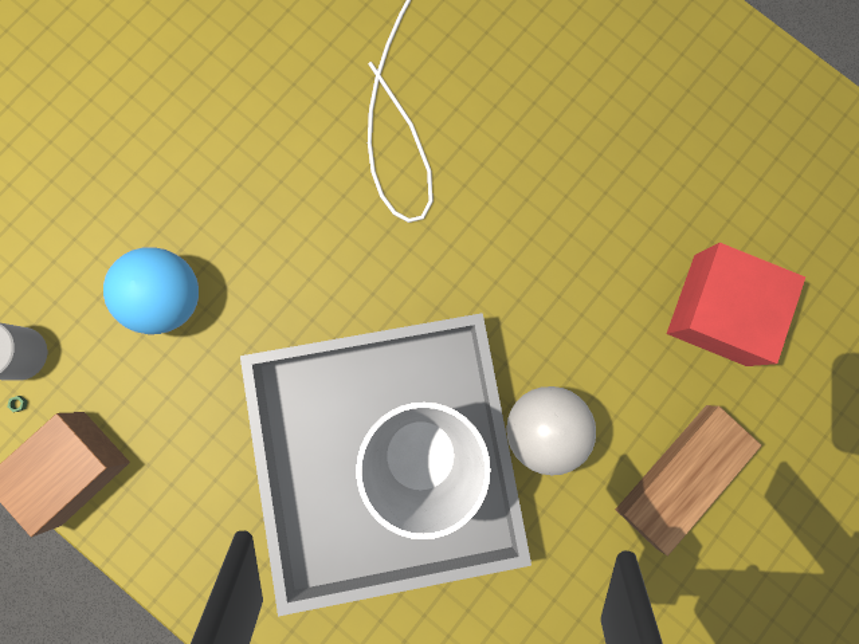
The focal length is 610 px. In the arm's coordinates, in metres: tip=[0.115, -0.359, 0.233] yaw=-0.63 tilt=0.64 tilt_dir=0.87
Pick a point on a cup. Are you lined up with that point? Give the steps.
Cup: pixel (423, 470)
Going straight down, the gripper lands at: (416, 452)
Gap right in the image ≈ 0.005 m
Gap up in the image ≈ -0.011 m
Image right, in the arm's axes = (cos(yaw), sin(yaw)) = (cos(-0.63), sin(-0.63)) = (0.808, -0.589)
Image up, in the arm's axes = (-sin(yaw), cos(yaw)) = (0.589, 0.808)
Move = gap right * image right + gap up * image up = 0.005 * (0.808, -0.589) + (-0.011) * (0.589, 0.808) = (-0.002, -0.012) m
New position = tip + move = (0.115, -0.359) + (-0.002, -0.012) = (0.113, -0.371) m
Length of the move = sqrt((-0.002)^2 + (-0.012)^2) = 0.012 m
Lined up (within 0.02 m)? 0.012 < 0.02, so yes
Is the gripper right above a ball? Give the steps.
Ball: pixel (550, 431)
Going straight down, the gripper lands at: (416, 452)
Gap right in the image ≈ 0.080 m
Gap up in the image ≈ 0.020 m
Image right, in the arm's axes = (cos(yaw), sin(yaw)) = (cos(-0.63), sin(-0.63)) = (0.808, -0.589)
Image up, in the arm's axes = (-sin(yaw), cos(yaw)) = (0.589, 0.808)
Move = gap right * image right + gap up * image up = 0.080 * (0.808, -0.589) + 0.020 * (0.589, 0.808) = (0.076, -0.031) m
New position = tip + move = (0.115, -0.359) + (0.076, -0.031) = (0.191, -0.390) m
Length of the move = sqrt(0.076^2 + (-0.031)^2) = 0.082 m
Lined up (within 0.02 m)? 0.082 >= 0.02, so no
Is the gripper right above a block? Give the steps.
Block: pixel (687, 478)
Going straight down, the gripper lands at: (416, 452)
Gap right in the image ≈ 0.181 m
Gap up in the image ≈ -0.008 m
Image right, in the arm's axes = (cos(yaw), sin(yaw)) = (cos(-0.63), sin(-0.63)) = (0.808, -0.589)
Image up, in the arm's axes = (-sin(yaw), cos(yaw)) = (0.589, 0.808)
Move = gap right * image right + gap up * image up = 0.181 * (0.808, -0.589) + (-0.008) * (0.589, 0.808) = (0.142, -0.113) m
New position = tip + move = (0.115, -0.359) + (0.142, -0.113) = (0.257, -0.472) m
Length of the move = sqrt(0.142^2 + (-0.113)^2) = 0.181 m
Lined up (within 0.02 m)? 0.181 >= 0.02, so no
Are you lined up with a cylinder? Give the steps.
Cylinder: pixel (20, 352)
Going straight down, the gripper lands at: (416, 452)
Gap right in the image ≈ -0.255 m
Gap up in the image ≈ 0.055 m
Image right, in the arm's axes = (cos(yaw), sin(yaw)) = (cos(-0.63), sin(-0.63)) = (0.808, -0.589)
Image up, in the arm's axes = (-sin(yaw), cos(yaw)) = (0.589, 0.808)
Move = gap right * image right + gap up * image up = -0.255 * (0.808, -0.589) + 0.055 * (0.589, 0.808) = (-0.174, 0.195) m
New position = tip + move = (0.115, -0.359) + (-0.174, 0.195) = (-0.059, -0.164) m
Length of the move = sqrt((-0.174)^2 + 0.195^2) = 0.261 m
Lined up (within 0.02 m)? 0.261 >= 0.02, so no
